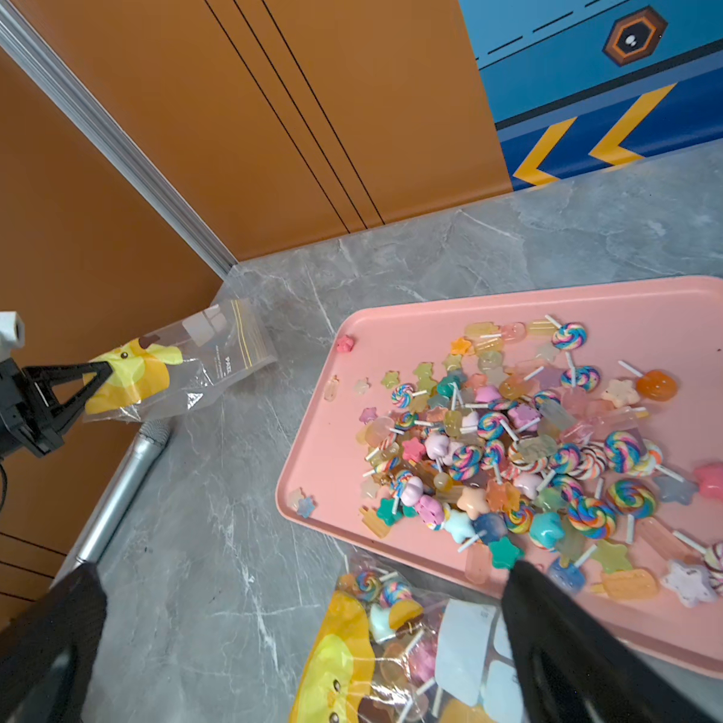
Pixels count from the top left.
1. If we only count the gripper's forward direction, how far is the tray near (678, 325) from the fingertips? Answer in inches. Tell me briefly.
Around 10 inches to go.
2. Is the tray left or right of the robot hand? Tell me briefly.
Right.
3. how much further forward from the jaw tips to the emptied ziploc bag near (176, 367)
Answer in inches. Tell me briefly.
14 inches along the approach axis.
4. Is the emptied ziploc bag near (176, 367) to your left, gripper-wise? True or false?
True.
